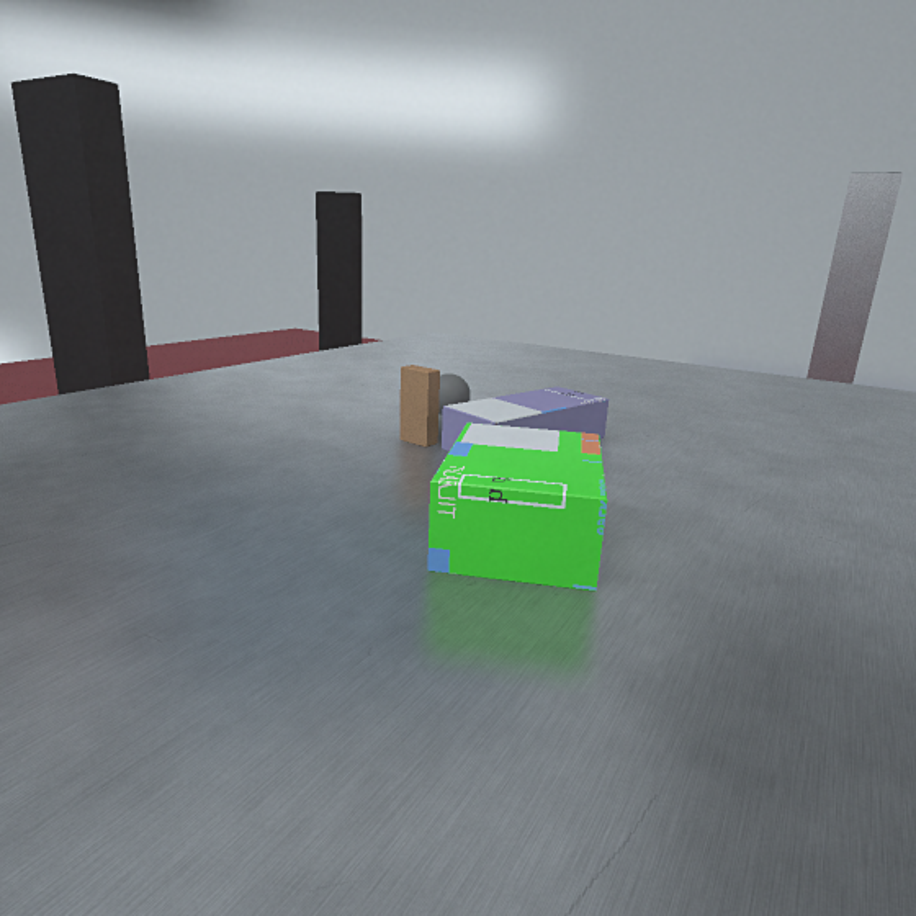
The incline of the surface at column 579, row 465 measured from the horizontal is 0°.
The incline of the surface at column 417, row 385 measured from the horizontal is 90°.
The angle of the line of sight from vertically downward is 72°.
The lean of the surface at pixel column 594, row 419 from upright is 0°.
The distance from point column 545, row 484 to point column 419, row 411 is 0.220 m.
